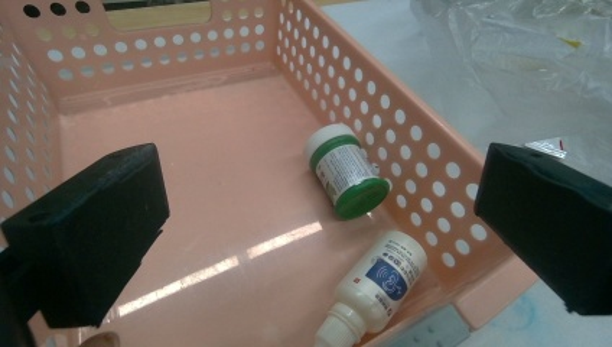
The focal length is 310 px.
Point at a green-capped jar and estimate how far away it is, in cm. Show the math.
Pixel: (345, 174)
Opposite edges: (314, 133), (371, 209)
Span in pixels = sqrt((371 - 314)^2 + (209 - 133)^2) = 95 px
True span ≈ 6.4 cm
Depth = focal length * true span / span in pixels = 310 * 6.4 / 95 = 20.9 cm
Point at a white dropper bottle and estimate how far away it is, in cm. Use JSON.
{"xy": [374, 285], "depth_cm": 15.6}
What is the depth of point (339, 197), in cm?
19.3
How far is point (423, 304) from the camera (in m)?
0.181
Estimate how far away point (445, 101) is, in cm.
31.4
